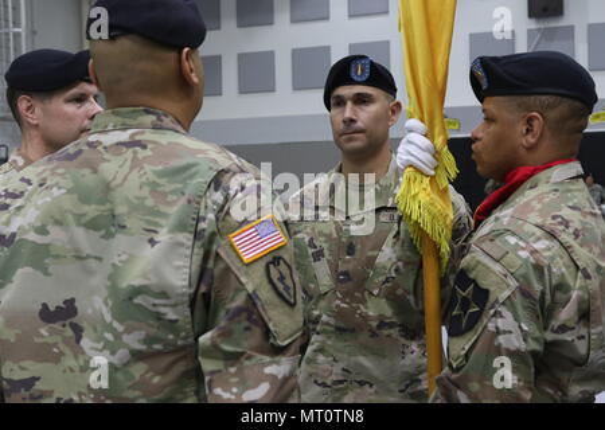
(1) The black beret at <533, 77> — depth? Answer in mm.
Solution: Maybe 2316 millimeters.
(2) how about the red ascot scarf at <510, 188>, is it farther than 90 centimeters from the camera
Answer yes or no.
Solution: Yes
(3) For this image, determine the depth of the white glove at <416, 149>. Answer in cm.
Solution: Roughly 260.7 centimeters.
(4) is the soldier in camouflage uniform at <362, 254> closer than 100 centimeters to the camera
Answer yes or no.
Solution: No
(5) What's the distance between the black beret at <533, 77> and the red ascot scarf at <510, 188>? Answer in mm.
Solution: About 231 millimeters apart.
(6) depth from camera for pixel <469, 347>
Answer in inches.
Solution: 84.3 inches, roughly.
